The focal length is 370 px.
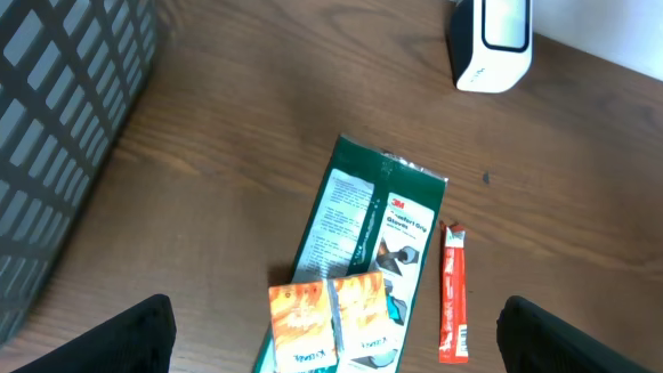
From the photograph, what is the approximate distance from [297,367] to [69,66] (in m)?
0.283

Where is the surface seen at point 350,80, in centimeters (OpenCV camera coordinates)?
(2.4, -13.3, 46.4)

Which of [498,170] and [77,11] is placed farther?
[498,170]

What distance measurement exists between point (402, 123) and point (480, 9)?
0.168m

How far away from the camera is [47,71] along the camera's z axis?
0.205 metres

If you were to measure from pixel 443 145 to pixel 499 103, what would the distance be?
0.398ft

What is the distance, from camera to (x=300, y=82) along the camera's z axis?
0.446 metres

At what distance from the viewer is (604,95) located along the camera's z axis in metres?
0.577

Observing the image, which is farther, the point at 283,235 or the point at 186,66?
the point at 186,66

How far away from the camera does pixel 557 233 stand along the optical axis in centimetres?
47.8

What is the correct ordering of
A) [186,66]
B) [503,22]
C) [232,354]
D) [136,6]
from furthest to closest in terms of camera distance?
[503,22] > [186,66] > [232,354] > [136,6]

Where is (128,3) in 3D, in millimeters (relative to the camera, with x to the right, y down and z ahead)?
(-149, -134, 270)

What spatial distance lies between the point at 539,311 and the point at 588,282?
0.489m

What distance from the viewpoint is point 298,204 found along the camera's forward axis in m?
0.402

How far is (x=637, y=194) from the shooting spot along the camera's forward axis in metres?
0.534

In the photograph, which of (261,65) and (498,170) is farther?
(498,170)

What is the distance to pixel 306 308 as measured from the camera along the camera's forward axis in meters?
0.336

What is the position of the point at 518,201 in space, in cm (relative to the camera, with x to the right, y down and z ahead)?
(24.3, 1.9, 47.7)

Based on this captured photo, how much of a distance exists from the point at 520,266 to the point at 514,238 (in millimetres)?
34

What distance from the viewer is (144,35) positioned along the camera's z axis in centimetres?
32.6

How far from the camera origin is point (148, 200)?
0.367 metres

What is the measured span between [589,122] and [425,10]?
0.300 m

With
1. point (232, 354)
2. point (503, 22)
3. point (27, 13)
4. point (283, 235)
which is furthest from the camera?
point (503, 22)
